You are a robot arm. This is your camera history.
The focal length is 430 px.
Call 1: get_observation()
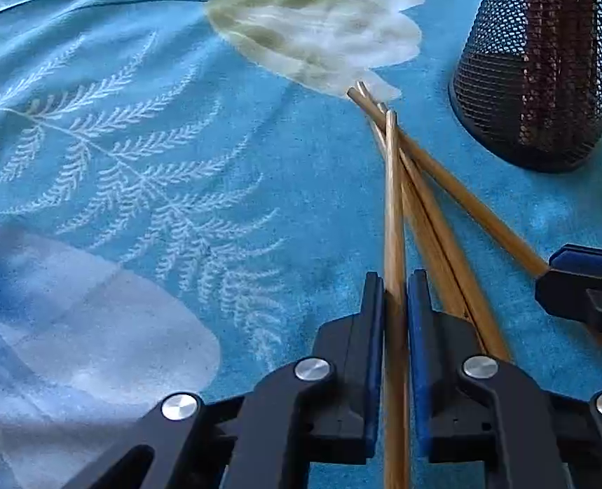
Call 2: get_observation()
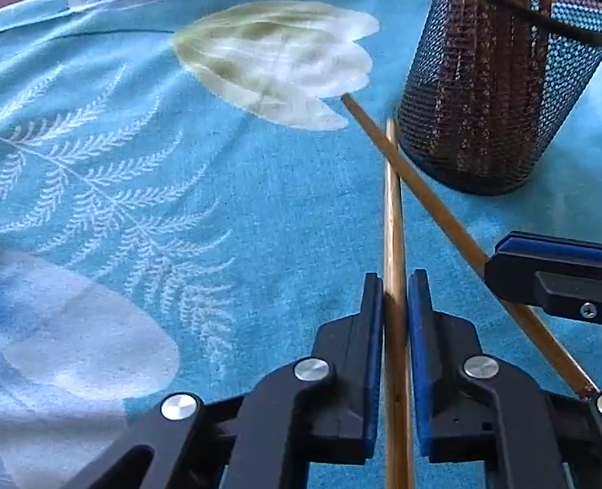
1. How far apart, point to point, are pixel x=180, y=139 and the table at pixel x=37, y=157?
Pixel x=180, y=139 and the table at pixel x=37, y=157 are 7.8 cm apart.
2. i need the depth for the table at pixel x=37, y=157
In this image, the depth of the table at pixel x=37, y=157 is roughly 18.5 cm.
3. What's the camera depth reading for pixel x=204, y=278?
The camera's distance to pixel x=204, y=278 comes out to 16.5 cm.
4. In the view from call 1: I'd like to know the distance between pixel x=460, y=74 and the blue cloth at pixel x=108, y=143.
Taking depth into account, pixel x=460, y=74 and the blue cloth at pixel x=108, y=143 are 16.2 cm apart.
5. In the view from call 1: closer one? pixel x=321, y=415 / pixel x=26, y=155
Comparing pixel x=321, y=415 with pixel x=26, y=155, the nearer to the camera is pixel x=321, y=415.
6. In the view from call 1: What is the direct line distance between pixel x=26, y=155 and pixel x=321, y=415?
Pixel x=26, y=155 and pixel x=321, y=415 sit about 16.7 cm from each other.
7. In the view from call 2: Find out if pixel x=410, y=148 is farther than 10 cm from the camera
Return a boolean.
true
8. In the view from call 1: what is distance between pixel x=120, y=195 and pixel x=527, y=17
A straight line from pixel x=120, y=195 to pixel x=527, y=17 would be 16.8 cm long.
